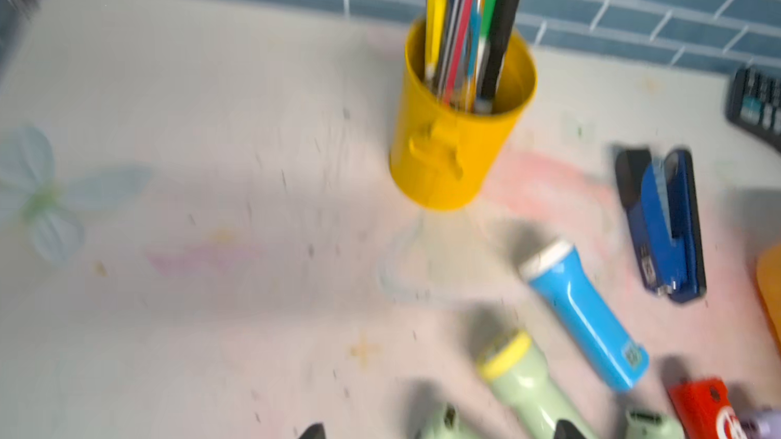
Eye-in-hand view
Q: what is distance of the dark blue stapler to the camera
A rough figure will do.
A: 14 in
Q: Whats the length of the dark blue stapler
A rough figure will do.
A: 5 in
